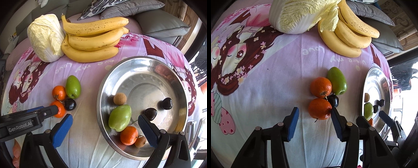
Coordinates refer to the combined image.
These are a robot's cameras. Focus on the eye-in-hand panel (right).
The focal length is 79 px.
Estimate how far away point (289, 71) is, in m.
0.138
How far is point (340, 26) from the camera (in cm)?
12.3
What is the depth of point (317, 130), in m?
0.141
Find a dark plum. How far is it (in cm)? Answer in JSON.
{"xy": [334, 101], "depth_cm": 14.1}
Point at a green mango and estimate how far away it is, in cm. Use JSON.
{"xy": [337, 80], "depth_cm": 14.2}
